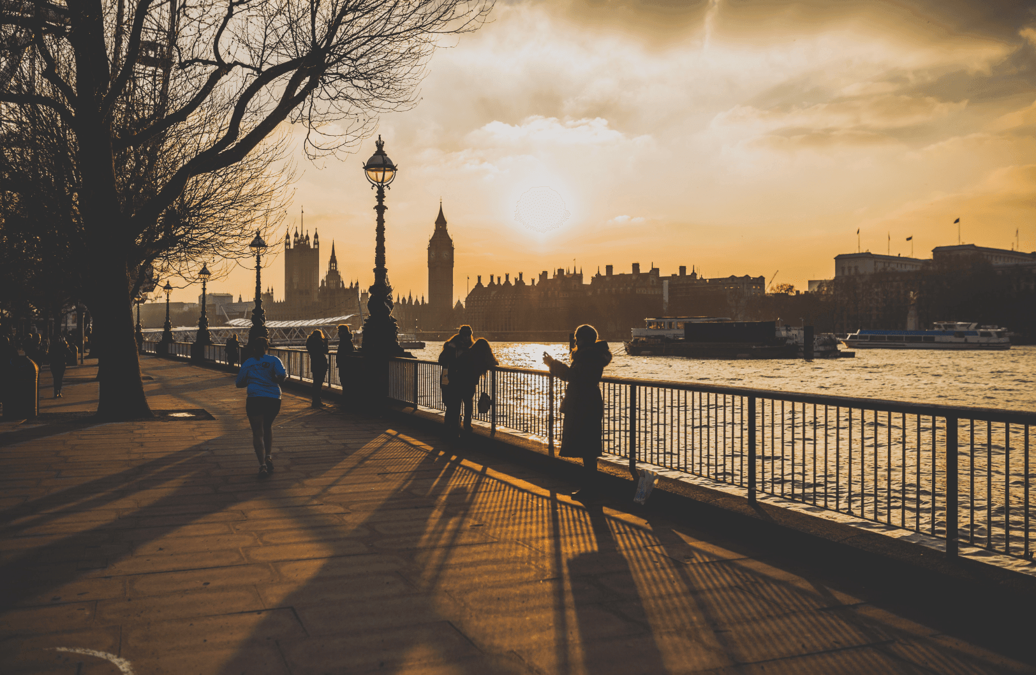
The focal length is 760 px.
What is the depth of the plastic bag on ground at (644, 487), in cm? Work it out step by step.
Edge pixels: (651, 470), (640, 504)
True size ~ 35.9 cm
Apparent size = sqrt((651 - 640)**2 + (504 - 470)**2) = 36 px
Distance = focal length * true size / apparent size = 760 * 35.9 / 36 = 757.9 cm
